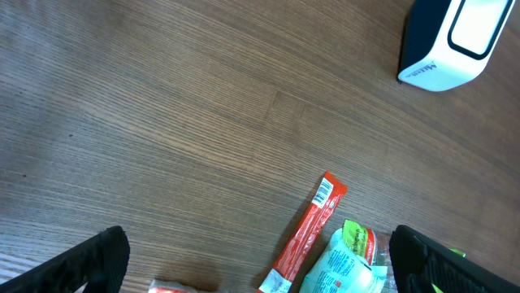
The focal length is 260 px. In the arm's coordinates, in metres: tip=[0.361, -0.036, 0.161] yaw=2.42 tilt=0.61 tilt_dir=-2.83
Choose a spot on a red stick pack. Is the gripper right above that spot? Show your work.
Red stick pack: pixel (331, 192)
Going straight down, the gripper lands at: (199, 191)
Error right in the picture: about 0.151 m
Error up in the picture: about -0.006 m
Picture right, in the arm's axes = (cos(yaw), sin(yaw)) = (cos(2.42), sin(2.42)) = (-0.751, 0.661)
Picture up, in the arm's axes = (-sin(yaw), cos(yaw)) = (-0.661, -0.751)
Move = error right * picture right + error up * picture up = 0.151 * (-0.751, 0.661) + (-0.006) * (-0.661, -0.751) = (-0.109, 0.104) m
Target = tip + move = (0.361, -0.036) + (-0.109, 0.104) = (0.252, 0.068) m
Distance to move = sqrt((-0.109)^2 + 0.104^2) = 0.151 m
Lined up (within 0.02 m)? 0.151 >= 0.02, so no
